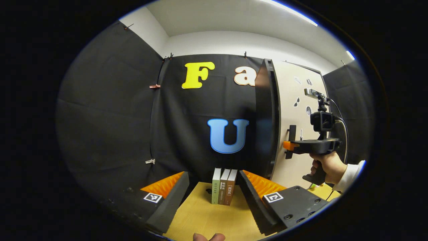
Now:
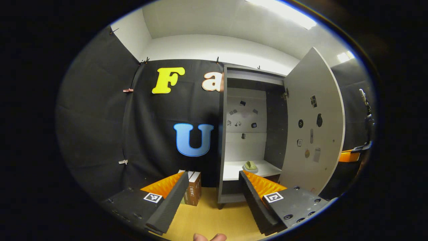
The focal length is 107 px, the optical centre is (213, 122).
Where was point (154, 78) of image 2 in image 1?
[183, 73]
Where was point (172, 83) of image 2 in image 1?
[203, 78]
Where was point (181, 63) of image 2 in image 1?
[209, 58]
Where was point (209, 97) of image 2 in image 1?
[242, 92]
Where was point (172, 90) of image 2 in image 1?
[203, 85]
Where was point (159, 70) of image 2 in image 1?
[187, 65]
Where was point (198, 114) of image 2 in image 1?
[233, 109]
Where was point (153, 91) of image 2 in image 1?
[183, 86]
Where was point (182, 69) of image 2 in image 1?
[212, 63]
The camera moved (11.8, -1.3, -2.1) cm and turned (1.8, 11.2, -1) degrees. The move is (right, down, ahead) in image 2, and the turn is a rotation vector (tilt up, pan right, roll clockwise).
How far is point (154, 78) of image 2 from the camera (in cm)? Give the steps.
Same point in image 1: (183, 73)
Lens distortion: too large to triangulate
Depth ~ 80.7 cm
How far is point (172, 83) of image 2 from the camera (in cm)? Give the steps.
Same point in image 1: (203, 78)
Lens distortion: too large to triangulate
Depth ~ 83.7 cm
